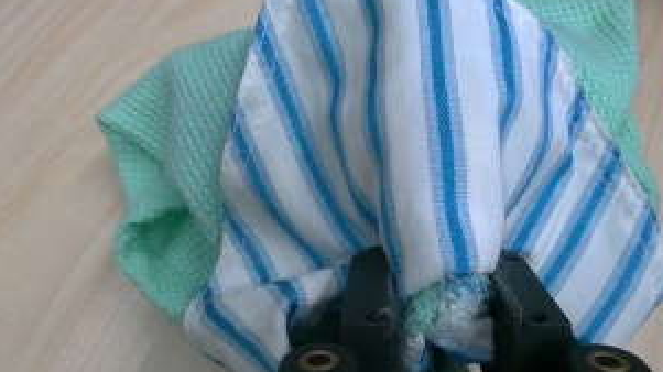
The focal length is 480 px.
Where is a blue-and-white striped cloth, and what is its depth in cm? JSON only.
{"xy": [419, 144], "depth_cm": 8.8}
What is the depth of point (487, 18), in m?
0.094
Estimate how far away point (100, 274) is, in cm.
15.4
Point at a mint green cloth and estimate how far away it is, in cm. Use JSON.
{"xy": [166, 122], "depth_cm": 13.9}
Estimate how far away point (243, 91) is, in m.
0.108
